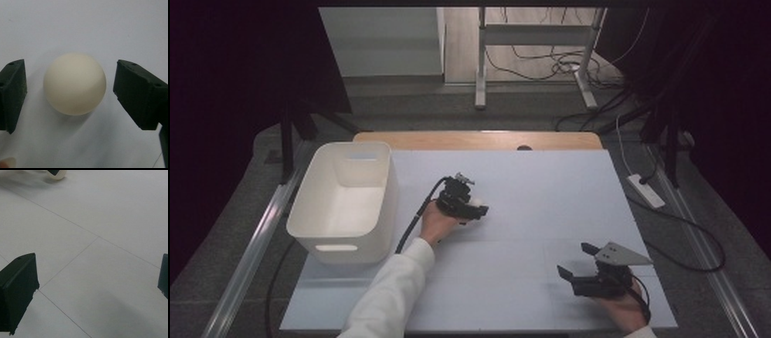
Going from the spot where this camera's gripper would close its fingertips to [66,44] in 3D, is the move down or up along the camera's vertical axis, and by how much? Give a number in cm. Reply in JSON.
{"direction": "up", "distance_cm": 3.0}

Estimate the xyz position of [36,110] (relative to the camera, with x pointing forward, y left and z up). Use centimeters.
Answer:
(10.4, 3.4, -1.9)

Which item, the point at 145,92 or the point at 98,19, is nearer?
the point at 145,92

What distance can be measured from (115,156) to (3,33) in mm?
129

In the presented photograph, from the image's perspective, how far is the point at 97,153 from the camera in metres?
0.109

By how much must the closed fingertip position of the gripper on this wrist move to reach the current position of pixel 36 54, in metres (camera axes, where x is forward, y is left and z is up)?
(0.011, 0.026, 0.019)

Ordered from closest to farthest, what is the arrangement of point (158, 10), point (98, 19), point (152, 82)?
point (152, 82) < point (98, 19) < point (158, 10)

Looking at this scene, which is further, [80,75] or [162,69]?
[162,69]

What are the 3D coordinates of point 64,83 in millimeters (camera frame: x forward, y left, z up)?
(84, 11, 1)

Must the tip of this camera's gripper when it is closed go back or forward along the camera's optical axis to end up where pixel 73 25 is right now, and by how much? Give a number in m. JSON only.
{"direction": "forward", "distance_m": 0.034}

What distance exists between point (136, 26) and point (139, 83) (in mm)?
106

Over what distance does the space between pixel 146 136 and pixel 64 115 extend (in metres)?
0.067

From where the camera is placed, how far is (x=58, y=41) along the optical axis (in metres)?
0.129

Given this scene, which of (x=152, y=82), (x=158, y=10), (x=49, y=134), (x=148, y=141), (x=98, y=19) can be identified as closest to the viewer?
(x=152, y=82)

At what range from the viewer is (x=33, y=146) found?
0.314 feet

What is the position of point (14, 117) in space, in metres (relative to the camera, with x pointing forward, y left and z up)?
(0.074, 0.036, -0.017)

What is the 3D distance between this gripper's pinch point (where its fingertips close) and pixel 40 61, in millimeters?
29

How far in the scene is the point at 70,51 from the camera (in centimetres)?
13.0

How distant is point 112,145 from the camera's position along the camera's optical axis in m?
0.115

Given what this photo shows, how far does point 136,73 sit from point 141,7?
0.424 ft

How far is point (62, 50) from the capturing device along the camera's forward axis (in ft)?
0.420

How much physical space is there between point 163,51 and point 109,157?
0.388ft

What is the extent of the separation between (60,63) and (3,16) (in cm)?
8.1

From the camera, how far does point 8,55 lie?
111 millimetres

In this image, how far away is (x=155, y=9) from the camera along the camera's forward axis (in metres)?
0.186

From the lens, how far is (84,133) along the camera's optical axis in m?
0.110

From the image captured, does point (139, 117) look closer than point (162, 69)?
Yes
